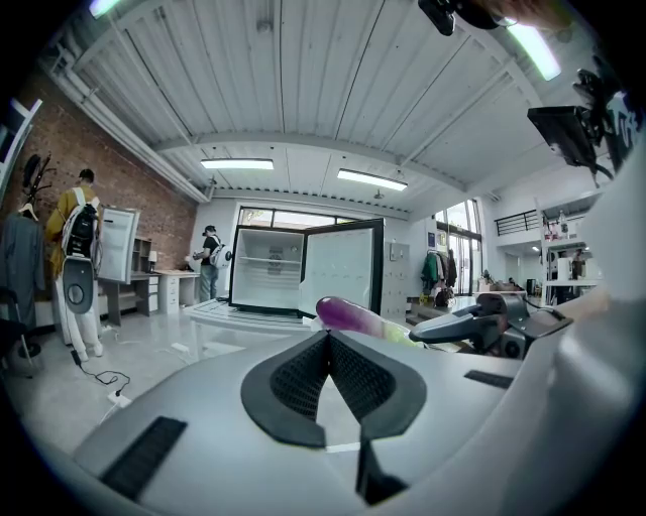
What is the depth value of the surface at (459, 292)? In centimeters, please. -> Looks like 372.2 cm.
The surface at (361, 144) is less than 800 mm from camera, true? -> No
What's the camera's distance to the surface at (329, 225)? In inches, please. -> Approximately 28.3 in.
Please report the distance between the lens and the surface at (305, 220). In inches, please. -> It's roughly 150.0 in from the lens.
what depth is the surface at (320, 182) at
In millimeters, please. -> Close to 3137 mm.
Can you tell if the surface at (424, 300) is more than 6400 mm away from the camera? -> No
